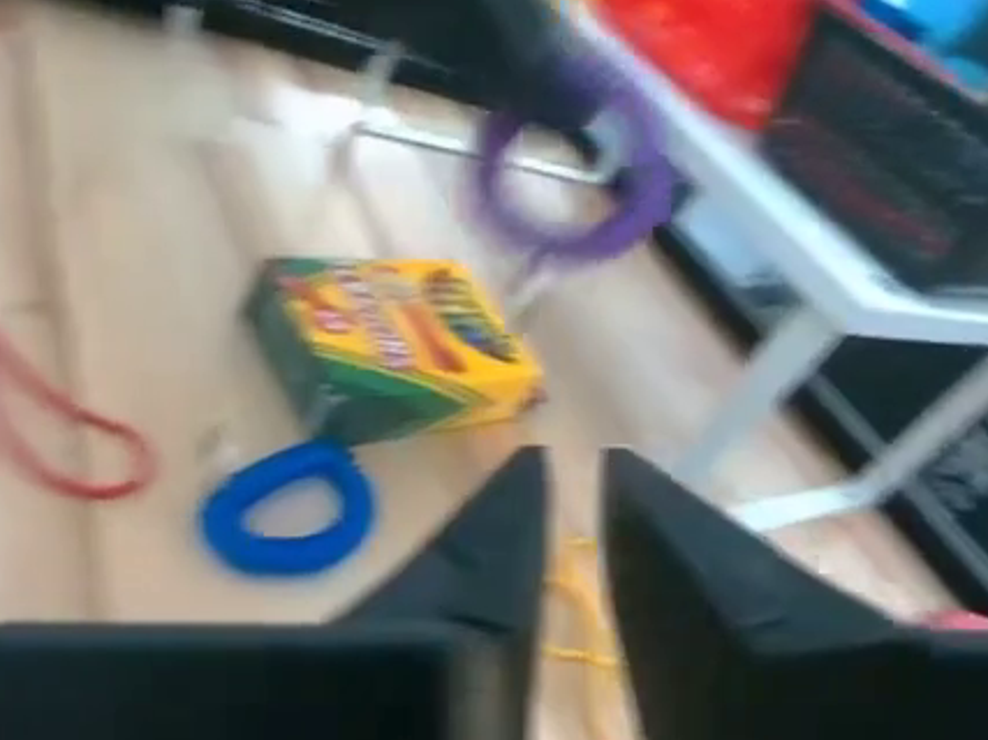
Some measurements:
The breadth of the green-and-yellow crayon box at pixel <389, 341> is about 0.11 m.
